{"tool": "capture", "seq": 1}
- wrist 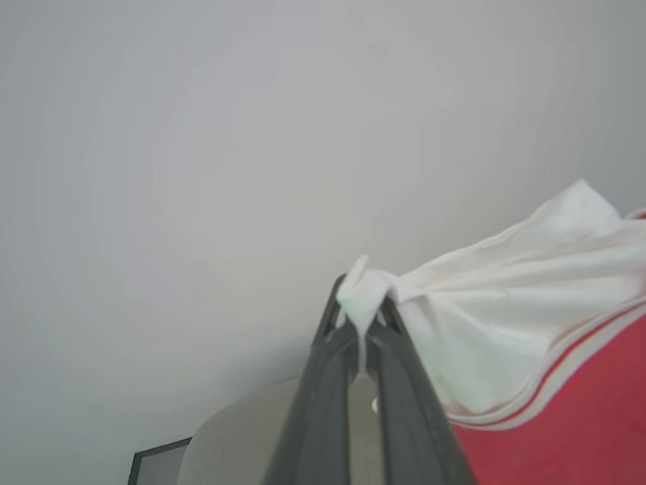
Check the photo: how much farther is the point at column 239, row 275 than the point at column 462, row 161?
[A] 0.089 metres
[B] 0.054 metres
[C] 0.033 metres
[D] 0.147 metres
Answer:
A
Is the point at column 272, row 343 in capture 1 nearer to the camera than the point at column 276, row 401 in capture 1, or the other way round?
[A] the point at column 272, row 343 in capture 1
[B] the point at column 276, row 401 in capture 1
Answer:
B
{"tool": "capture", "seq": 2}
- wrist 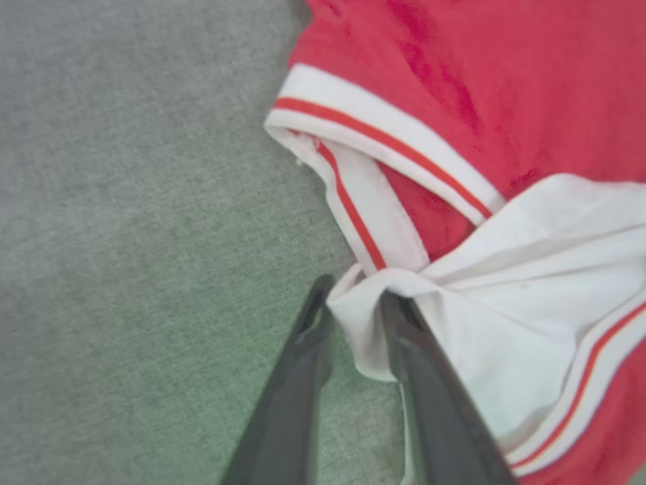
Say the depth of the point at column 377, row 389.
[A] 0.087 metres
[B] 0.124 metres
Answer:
B
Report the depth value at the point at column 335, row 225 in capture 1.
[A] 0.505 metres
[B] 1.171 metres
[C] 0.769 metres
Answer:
A
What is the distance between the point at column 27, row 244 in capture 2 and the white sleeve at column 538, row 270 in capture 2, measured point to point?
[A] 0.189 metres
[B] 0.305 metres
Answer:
A
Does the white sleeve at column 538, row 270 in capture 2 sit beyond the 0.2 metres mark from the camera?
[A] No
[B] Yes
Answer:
A
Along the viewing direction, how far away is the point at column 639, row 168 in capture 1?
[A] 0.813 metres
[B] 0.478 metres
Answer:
B
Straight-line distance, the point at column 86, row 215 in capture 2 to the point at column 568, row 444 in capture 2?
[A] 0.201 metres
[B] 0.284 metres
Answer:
A
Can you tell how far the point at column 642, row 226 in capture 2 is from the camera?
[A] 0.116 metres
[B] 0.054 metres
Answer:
A
